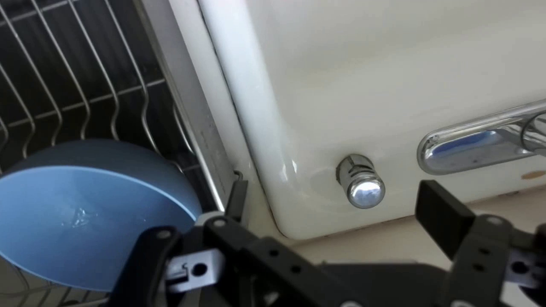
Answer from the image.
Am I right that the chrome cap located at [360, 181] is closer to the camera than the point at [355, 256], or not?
yep
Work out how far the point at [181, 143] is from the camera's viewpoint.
Around 32.5 centimetres.
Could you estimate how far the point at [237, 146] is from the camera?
Looks like 36.1 centimetres.
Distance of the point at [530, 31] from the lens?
The point at [530, 31] sits about 31.8 centimetres away.
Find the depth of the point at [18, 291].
Looks like 39.8 centimetres.
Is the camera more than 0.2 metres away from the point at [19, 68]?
yep
